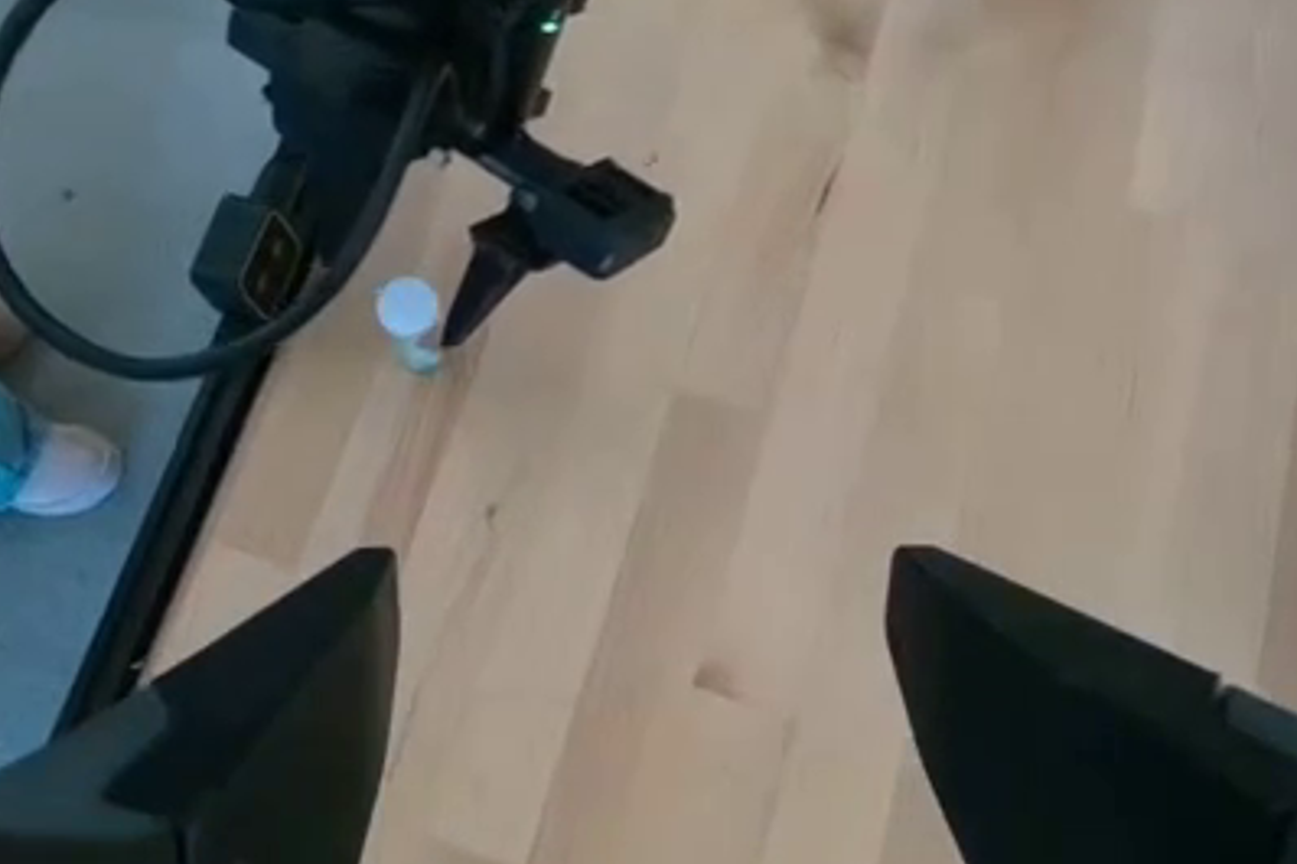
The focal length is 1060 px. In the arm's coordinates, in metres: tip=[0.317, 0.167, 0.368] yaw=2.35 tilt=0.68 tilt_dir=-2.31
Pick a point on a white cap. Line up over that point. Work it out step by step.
White cap: pixel (405, 308)
Going straight down, the gripper lands at: (603, 713)
Offset right in the picture ~ -0.083 m
Offset up in the picture ~ 0.166 m
Picture right, in the arm's axes = (cos(yaw), sin(yaw)) = (cos(2.35), sin(2.35)) = (-0.703, 0.711)
Picture up, in the arm's axes = (-sin(yaw), cos(yaw)) = (-0.711, -0.703)
Move = offset right * picture right + offset up * picture up = -0.083 * (-0.703, 0.711) + 0.166 * (-0.711, -0.703) = (-0.060, -0.176) m
Target = tip + move = (0.317, 0.167) + (-0.060, -0.176) = (0.257, -0.009) m
Distance to move = sqrt((-0.060)**2 + (-0.176)**2) = 0.186 m
Lined up before moving (within 0.02 m)? 0.186 >= 0.02, so no
